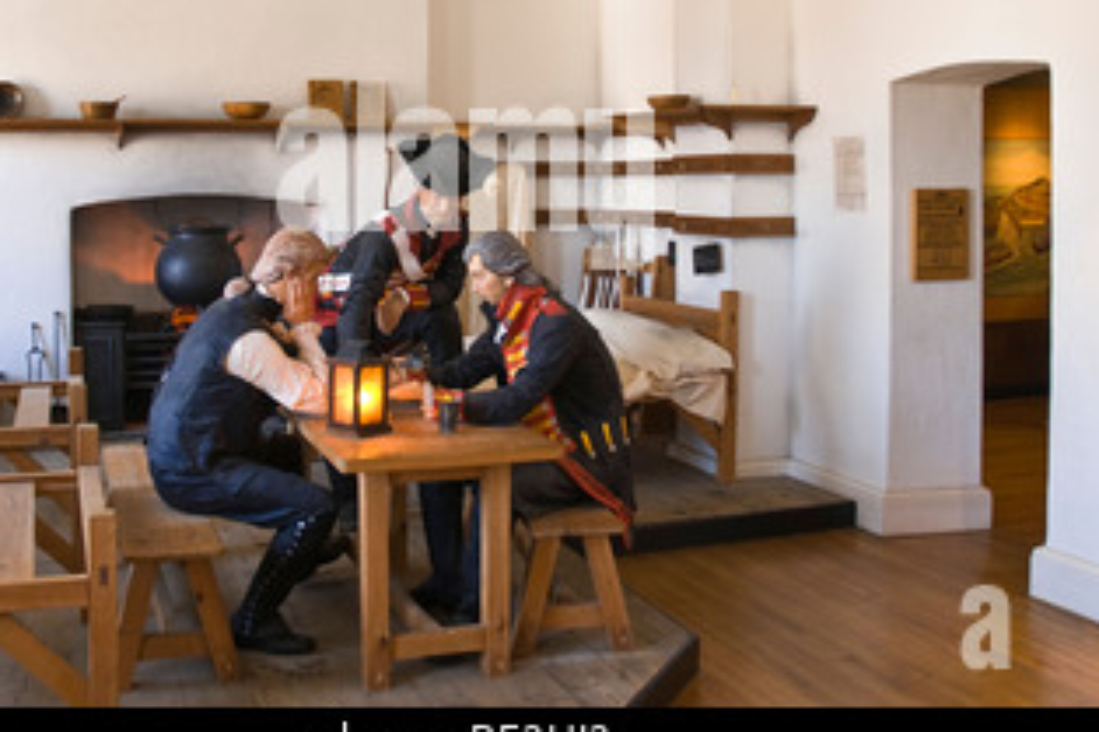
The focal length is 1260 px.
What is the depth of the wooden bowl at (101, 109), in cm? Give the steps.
Endpoints: (78, 110), (121, 107)
True size ≈ 24.5 cm
Size in the image = √((121 − 78)² + (110 − 107)²) = 43 px
Distance from the camera = focal length × true size / size in the image = 1260 × 24.5 / 43 = 717.9 cm
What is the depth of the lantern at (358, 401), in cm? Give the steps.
Endpoints: (362, 358), (362, 435)
True size ≈ 21.8 cm
Size in the image = 435 − 358 = 77 px
Distance from the camera = focal length × true size / size in the image = 1260 × 21.8 / 77 = 356.7 cm
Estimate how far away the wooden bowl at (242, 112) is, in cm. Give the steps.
Endpoints: (221, 110), (270, 110)
True size ≈ 28.2 cm
Size in the image = 270 − 221 = 49 px
Distance from the camera = focal length × true size / size in the image = 1260 × 28.2 / 49 = 725.1 cm
